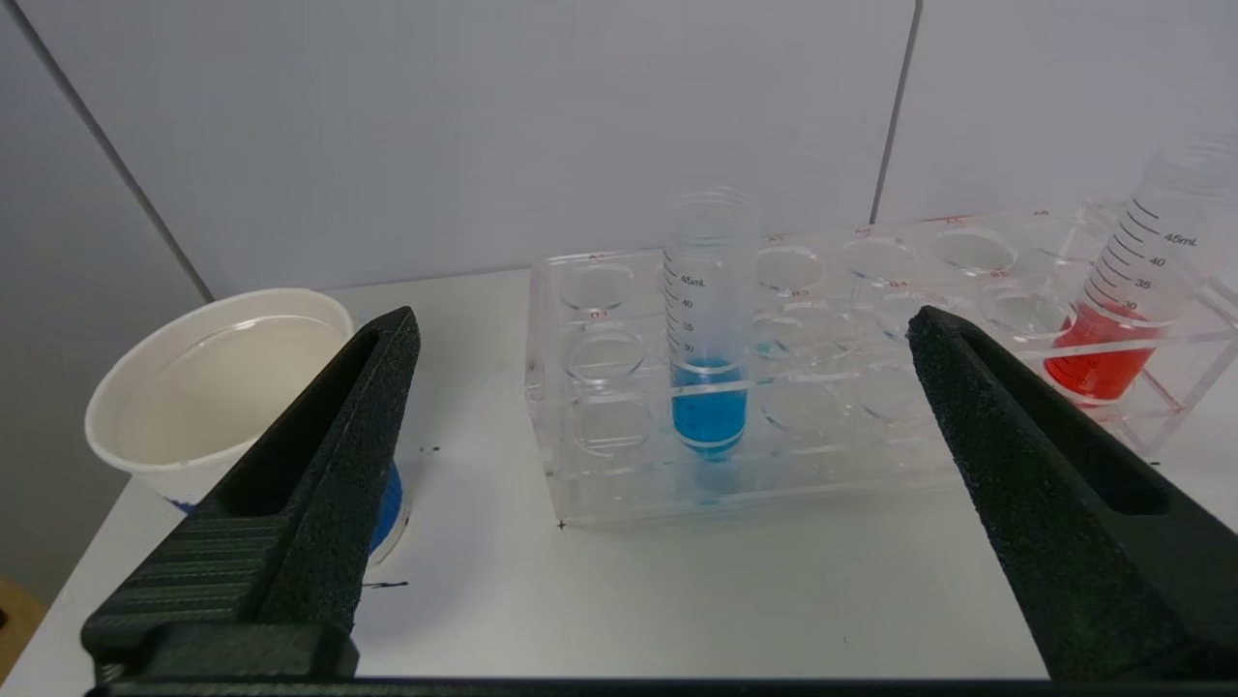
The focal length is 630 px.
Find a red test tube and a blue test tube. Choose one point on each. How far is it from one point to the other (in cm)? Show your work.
Red test tube: at (1121, 299), depth ≈ 21.0 cm
Blue test tube: at (709, 329), depth ≈ 19.7 cm
Gap in the image plane ≈ 14.3 cm
Depth gap = 21.0 - 19.7 = 1.3 cm
Straight-line distance = √(gap in the image plane² + depth gap²) = √(14.3² + 1.3²) = 14.4 cm
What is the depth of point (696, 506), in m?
0.27
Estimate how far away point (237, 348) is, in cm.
22.9
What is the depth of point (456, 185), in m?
0.35
